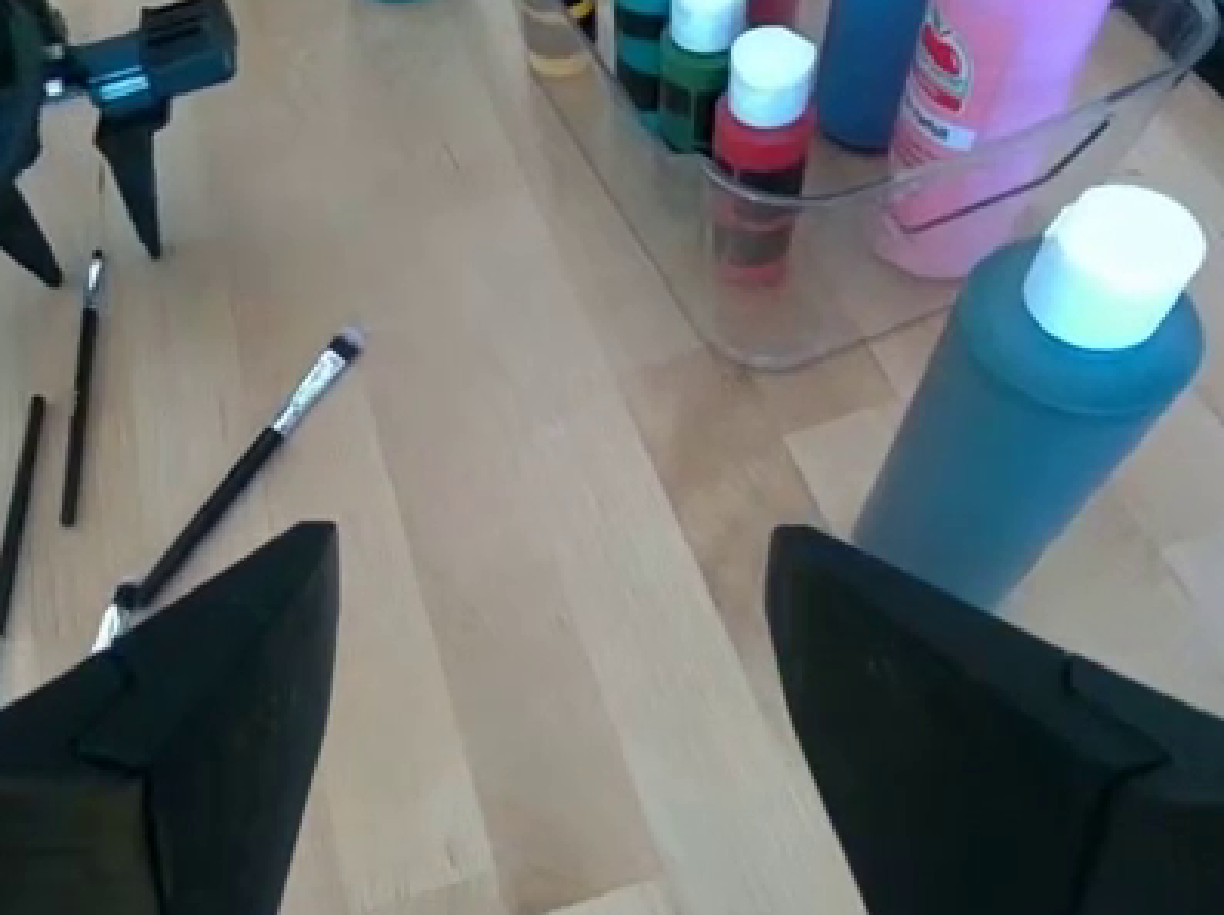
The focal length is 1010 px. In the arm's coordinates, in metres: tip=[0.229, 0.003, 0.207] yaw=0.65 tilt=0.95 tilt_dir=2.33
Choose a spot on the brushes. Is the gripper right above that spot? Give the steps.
Brushes: at (232, 479)
Spot straight below the gripper: (624, 877)
Offset right in the image ≈ -0.135 m
Offset up in the image ≈ 0.139 m
Image right, in the arm's axes = (cos(yaw), sin(yaw)) = (cos(0.65), sin(0.65)) = (0.796, 0.605)
Image up, in the arm's axes = (-sin(yaw), cos(yaw)) = (-0.605, 0.796)
Move = offset right · image right + offset up · image up = -0.135 · (0.796, 0.605) + 0.139 · (-0.605, 0.796) = (-0.192, 0.029) m
New position = tip + move = (0.229, 0.003) + (-0.192, 0.029) = (0.037, 0.032) m
Distance to move = √((-0.192)² + 0.029²) = 0.194 m
Lined up (within 0.02 m)? 0.194 ≥ 0.02, so no
